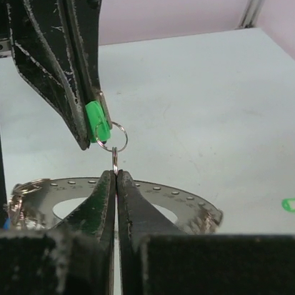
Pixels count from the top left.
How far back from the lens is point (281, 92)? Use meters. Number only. 0.698
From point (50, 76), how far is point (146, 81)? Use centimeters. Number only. 49.3
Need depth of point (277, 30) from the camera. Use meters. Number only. 0.826
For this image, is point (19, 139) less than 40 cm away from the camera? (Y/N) N.
